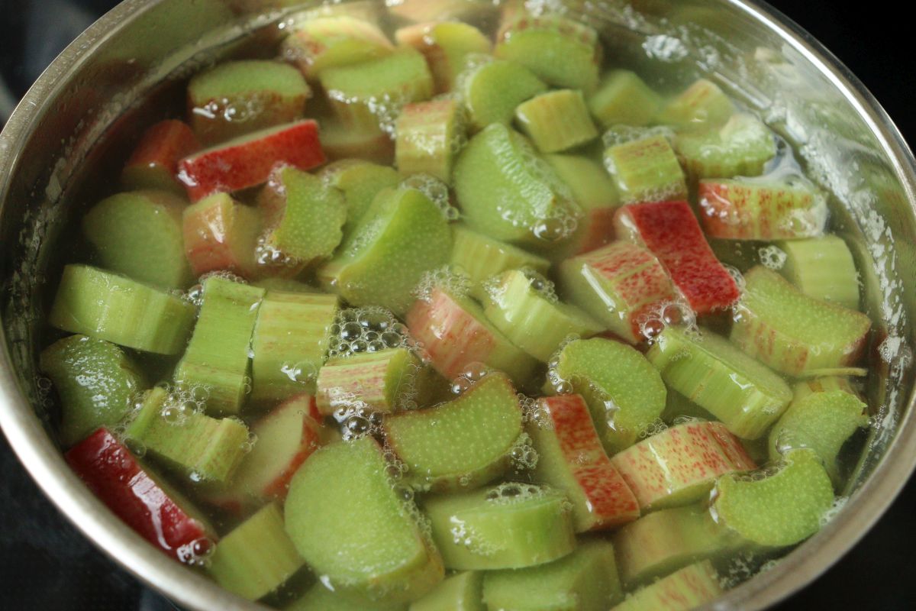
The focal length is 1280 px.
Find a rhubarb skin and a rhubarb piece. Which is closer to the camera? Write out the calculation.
Rhubarb skin: pixel (250, 160), depth ≈ 27.7 cm
Rhubarb piece: pixel (359, 525), depth ≈ 23.1 cm
Comparison: 23.1 < 27.7
Closer to the camera: rhubarb piece
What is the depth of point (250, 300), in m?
0.257
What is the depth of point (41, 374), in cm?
25.0
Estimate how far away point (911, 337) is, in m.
0.269
